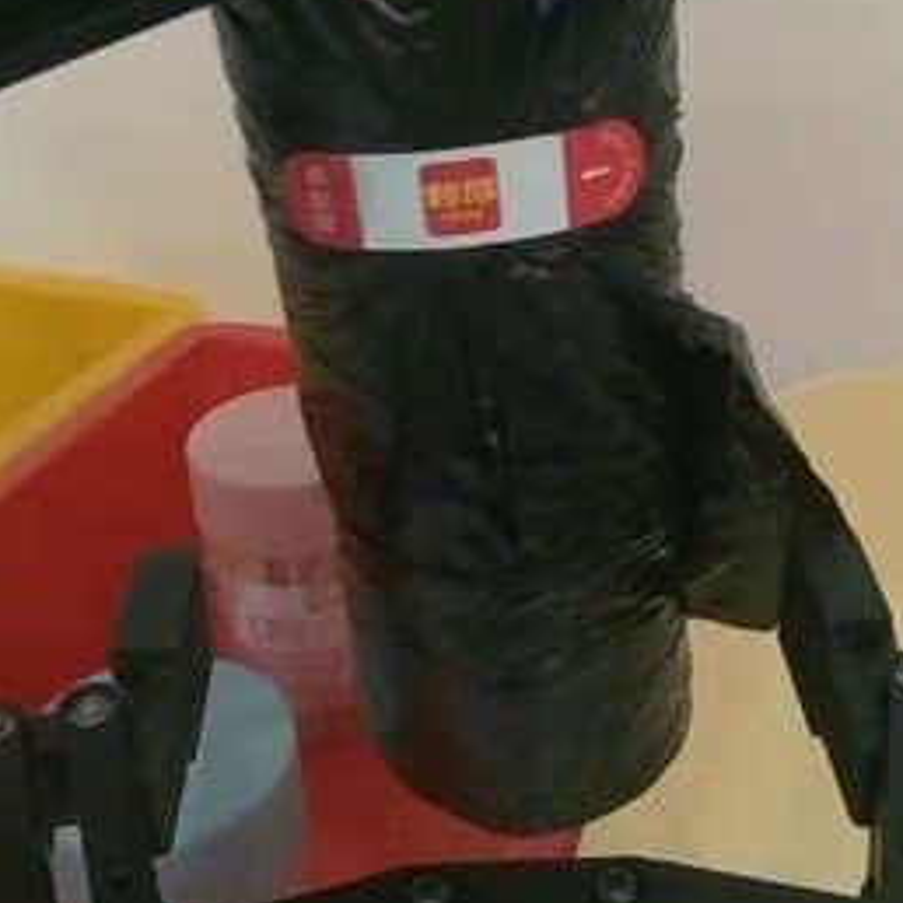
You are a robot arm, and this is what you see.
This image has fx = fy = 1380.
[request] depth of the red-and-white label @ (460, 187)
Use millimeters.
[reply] 133 millimeters
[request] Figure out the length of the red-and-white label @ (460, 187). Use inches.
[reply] 1.4 inches
